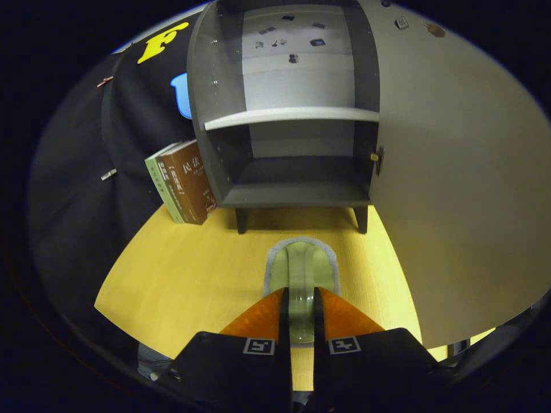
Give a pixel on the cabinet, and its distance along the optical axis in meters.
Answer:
(285,114), 0.308 meters

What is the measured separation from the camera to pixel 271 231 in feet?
1.625

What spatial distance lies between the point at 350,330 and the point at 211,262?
42.8 cm

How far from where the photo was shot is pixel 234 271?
410 mm

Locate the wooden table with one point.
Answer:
(188, 275)

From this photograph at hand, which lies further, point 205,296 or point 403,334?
point 205,296

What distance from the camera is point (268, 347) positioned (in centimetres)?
5.9

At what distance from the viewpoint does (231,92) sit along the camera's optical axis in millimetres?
416

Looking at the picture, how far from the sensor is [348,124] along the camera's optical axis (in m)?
0.518

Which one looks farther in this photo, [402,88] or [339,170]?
[339,170]

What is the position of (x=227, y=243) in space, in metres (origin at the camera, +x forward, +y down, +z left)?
(0.486, 0.112, 0.132)

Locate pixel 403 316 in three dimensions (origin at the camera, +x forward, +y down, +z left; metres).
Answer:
(0.236, 0.243, -0.236)

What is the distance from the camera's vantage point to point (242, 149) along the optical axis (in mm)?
546

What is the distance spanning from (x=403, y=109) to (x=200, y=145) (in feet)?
1.174

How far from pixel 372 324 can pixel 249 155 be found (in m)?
0.620

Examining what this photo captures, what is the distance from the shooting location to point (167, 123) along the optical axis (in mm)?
656

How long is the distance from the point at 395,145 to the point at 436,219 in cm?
15.5

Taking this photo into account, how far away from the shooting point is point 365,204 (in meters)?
0.374
